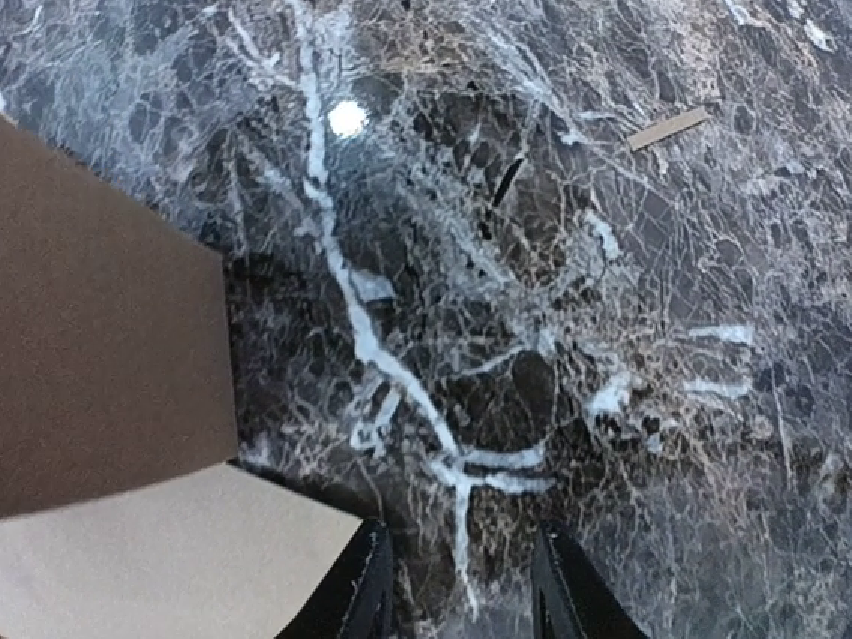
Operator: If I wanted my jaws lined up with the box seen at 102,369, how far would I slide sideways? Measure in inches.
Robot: 3 left
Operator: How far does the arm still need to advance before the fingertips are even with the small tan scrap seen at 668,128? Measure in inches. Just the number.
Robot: 4
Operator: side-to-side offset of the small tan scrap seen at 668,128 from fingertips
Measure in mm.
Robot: 63 right
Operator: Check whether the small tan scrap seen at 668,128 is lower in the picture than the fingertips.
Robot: no
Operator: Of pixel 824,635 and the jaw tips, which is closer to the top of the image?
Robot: the jaw tips
